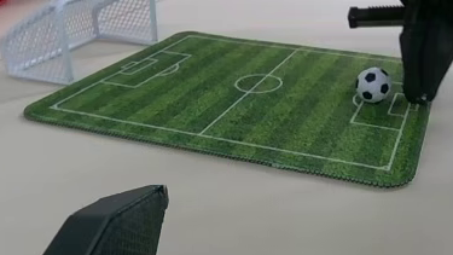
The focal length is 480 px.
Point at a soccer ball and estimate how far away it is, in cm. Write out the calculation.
Pixel: (373, 82)
Edges: (373, 68), (373, 103)
Apparent size = 103 - 68 = 35 px
Physical size ~ 2.2 cm
Depth = focal length * physical size / apparent size = 480 * 2.2 / 35 = 30.2 cm
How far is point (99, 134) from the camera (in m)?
0.27
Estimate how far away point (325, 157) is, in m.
0.24
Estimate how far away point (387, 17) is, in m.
0.32
